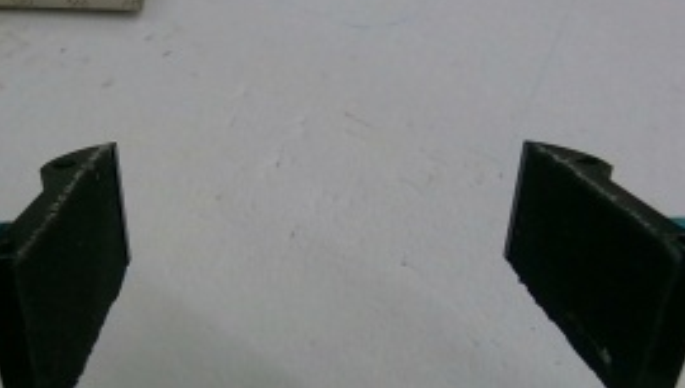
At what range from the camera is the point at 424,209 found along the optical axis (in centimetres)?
19.8

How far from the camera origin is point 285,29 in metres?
0.264

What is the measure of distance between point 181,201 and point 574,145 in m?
0.161

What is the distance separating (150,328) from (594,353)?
0.353ft

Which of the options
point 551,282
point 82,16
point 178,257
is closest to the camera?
point 551,282

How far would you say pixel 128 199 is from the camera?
6.91 inches

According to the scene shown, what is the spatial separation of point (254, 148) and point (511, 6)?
0.188 m

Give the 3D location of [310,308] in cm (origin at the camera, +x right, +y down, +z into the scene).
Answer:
(-1.0, 3.3, 16.1)

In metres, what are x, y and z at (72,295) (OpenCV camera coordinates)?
(-0.042, 0.016, 0.080)

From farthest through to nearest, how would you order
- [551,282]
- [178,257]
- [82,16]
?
[82,16]
[178,257]
[551,282]

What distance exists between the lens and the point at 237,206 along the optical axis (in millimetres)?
183

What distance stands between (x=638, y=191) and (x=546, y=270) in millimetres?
142

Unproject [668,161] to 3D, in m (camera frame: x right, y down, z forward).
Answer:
(0.132, -0.013, 0.243)

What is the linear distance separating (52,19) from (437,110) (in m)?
0.176

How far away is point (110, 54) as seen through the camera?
0.743ft

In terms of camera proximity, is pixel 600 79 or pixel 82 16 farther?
pixel 600 79

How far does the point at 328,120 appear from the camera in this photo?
0.222 metres

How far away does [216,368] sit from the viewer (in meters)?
0.142

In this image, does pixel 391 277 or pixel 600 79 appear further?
pixel 600 79

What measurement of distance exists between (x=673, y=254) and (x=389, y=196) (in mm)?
124

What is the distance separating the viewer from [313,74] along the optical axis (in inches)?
9.52

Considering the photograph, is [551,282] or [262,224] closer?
[551,282]

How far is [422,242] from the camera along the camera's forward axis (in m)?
0.188
